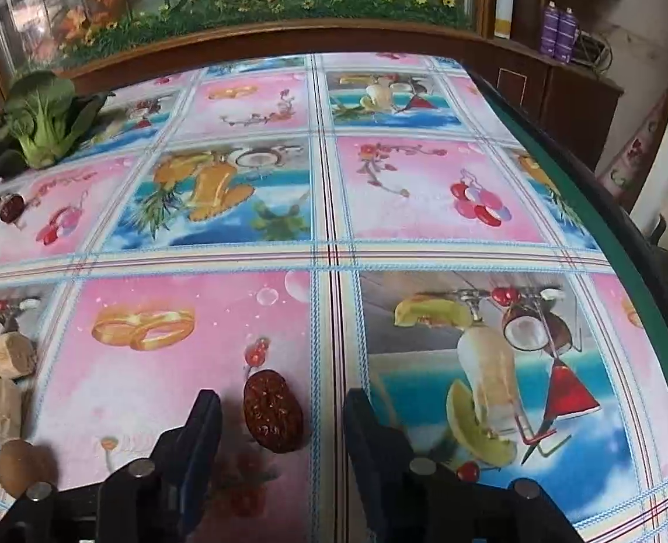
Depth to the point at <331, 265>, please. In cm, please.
17.4 cm
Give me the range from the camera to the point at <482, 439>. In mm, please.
116 mm
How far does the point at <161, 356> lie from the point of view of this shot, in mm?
136 mm
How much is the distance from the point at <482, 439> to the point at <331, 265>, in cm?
10.4 cm
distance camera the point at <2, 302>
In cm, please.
15.1 cm
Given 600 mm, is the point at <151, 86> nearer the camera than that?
yes
